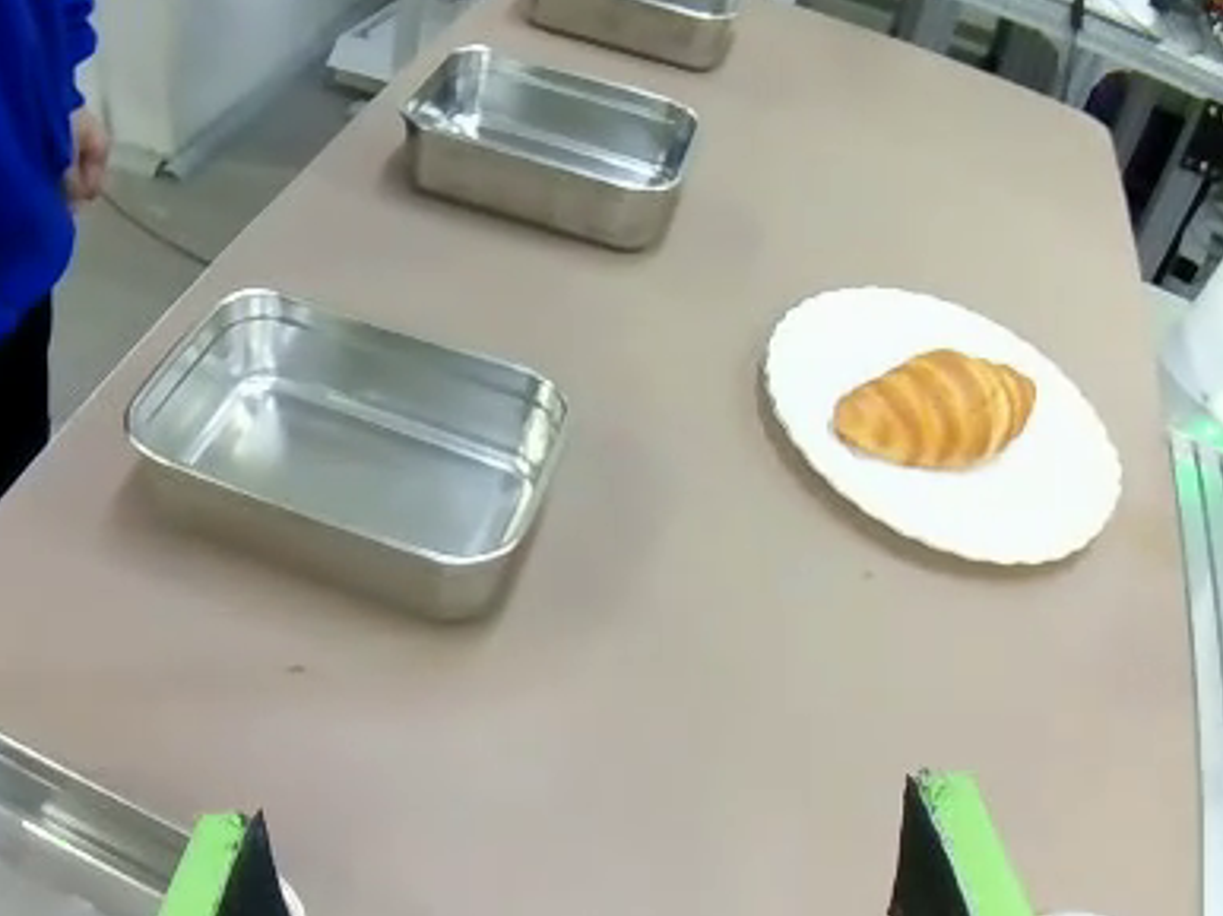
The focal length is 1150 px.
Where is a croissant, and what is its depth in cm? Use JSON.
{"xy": [945, 410], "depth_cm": 59.9}
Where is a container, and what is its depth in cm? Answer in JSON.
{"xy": [365, 458], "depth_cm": 56.4}
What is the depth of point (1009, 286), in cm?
75.8
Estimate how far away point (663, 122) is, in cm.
76.2
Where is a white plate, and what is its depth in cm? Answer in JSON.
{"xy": [1037, 505], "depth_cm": 59.6}
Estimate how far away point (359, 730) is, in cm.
46.2
